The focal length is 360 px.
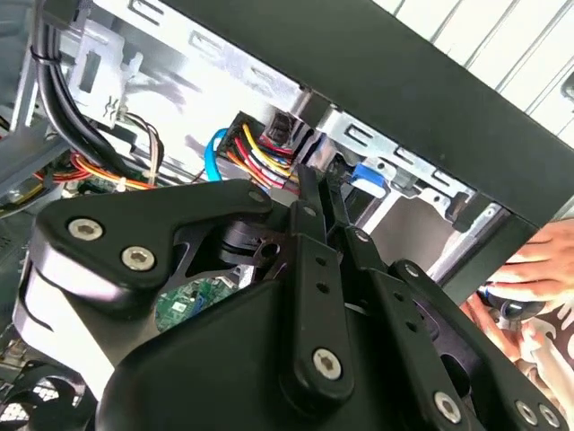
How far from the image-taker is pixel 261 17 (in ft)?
0.399

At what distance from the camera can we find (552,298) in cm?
35.0

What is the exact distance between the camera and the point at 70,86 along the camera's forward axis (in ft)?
0.768

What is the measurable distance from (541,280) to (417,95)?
0.318m

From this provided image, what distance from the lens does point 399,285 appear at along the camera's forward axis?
9.9 cm

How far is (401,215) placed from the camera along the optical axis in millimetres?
272

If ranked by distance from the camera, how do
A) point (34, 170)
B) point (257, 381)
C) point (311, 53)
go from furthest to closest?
point (34, 170)
point (311, 53)
point (257, 381)

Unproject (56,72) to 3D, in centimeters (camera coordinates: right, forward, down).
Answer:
(-10.6, 16.2, -6.5)

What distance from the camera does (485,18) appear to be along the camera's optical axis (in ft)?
0.929

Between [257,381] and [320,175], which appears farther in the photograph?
[320,175]

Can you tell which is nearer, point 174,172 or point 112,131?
point 112,131

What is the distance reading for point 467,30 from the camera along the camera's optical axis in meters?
0.286

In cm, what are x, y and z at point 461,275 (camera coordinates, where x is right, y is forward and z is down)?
(9.1, 18.3, 3.2)

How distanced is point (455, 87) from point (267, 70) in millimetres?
73

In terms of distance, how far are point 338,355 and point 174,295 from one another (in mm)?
350

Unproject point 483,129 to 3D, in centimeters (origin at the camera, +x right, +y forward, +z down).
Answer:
(8.2, 14.5, -3.5)

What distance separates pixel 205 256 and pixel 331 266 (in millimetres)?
39

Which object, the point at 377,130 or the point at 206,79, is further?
the point at 206,79

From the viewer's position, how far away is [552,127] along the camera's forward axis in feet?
1.084

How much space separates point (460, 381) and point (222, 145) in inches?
5.45

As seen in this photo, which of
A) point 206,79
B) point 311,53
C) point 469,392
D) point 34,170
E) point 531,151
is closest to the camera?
point 469,392

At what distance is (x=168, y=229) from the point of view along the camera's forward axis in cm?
8.1

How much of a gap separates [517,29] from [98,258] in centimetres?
35.6
